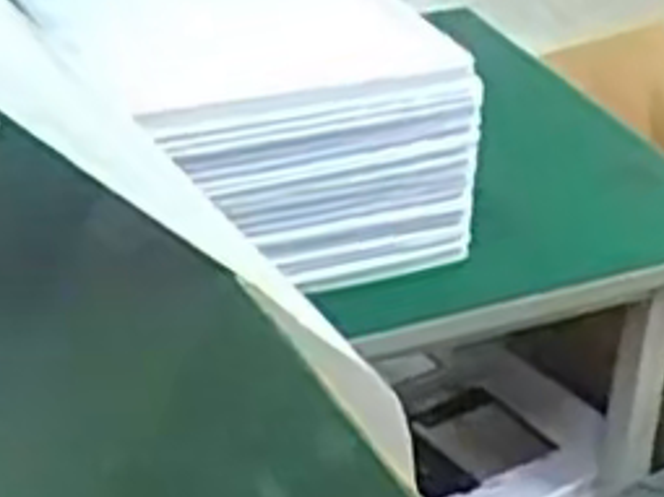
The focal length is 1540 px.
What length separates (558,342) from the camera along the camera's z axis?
108.6 centimetres

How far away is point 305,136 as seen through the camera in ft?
2.784

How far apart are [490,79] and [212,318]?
0.473m

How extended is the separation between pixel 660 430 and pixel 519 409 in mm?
105

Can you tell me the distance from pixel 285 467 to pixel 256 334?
0.198ft

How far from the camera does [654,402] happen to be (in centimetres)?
106.6

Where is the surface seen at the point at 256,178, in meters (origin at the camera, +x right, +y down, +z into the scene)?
(-0.042, -0.039, 0.855)

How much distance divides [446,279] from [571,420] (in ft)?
0.796

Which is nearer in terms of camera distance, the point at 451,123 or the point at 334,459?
the point at 334,459

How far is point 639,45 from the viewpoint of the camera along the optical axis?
4.463ft

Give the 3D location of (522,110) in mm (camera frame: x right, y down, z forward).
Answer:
(112, -81, 916)

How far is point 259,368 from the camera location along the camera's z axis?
1.441 feet

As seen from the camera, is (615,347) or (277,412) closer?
(277,412)

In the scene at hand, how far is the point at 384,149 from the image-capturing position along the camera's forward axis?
0.871 m

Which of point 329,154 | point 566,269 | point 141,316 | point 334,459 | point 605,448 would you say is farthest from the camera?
point 605,448

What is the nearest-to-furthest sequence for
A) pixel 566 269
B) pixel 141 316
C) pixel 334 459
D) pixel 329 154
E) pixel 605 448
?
pixel 334 459 → pixel 141 316 → pixel 329 154 → pixel 566 269 → pixel 605 448

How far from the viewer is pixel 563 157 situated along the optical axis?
939 millimetres

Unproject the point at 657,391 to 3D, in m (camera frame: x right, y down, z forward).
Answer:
(0.226, 0.099, 1.070)

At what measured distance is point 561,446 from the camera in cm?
110.3

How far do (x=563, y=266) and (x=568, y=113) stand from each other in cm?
9.4

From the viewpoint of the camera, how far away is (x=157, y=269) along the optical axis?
459 millimetres

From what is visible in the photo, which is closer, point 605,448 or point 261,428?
point 261,428

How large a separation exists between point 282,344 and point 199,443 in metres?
0.051
